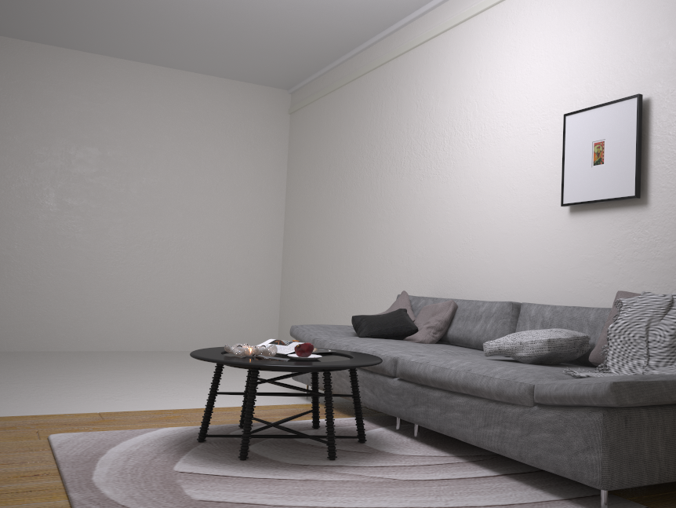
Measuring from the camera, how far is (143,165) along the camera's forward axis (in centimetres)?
789

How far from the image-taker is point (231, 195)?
8322mm

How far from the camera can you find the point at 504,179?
15.8ft

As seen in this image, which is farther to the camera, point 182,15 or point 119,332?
point 119,332

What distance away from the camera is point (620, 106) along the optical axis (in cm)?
383

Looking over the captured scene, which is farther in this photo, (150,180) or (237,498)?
(150,180)

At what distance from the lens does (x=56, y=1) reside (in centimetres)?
629

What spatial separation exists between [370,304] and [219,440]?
3.18 meters

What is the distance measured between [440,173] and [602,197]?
1.81m

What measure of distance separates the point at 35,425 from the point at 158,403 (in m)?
0.93

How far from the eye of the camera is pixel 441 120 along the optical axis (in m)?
5.58

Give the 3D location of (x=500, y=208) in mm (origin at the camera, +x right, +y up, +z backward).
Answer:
(1146, 320, -4836)

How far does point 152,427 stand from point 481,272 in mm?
2494

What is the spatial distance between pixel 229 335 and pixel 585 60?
540 cm

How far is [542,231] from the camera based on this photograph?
444 centimetres

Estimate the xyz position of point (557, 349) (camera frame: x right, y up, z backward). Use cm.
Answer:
(105, -46, -329)

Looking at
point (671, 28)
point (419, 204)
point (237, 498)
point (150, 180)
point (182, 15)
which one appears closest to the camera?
point (237, 498)

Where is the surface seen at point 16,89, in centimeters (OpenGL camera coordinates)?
(-332, 170, -735)

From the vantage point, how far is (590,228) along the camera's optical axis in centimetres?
407

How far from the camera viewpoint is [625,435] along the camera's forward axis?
2483 mm

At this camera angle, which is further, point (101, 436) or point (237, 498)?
point (101, 436)

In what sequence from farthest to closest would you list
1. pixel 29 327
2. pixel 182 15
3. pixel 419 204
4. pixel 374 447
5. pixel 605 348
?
pixel 29 327 > pixel 182 15 > pixel 419 204 > pixel 374 447 > pixel 605 348

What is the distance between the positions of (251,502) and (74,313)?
5.63 meters
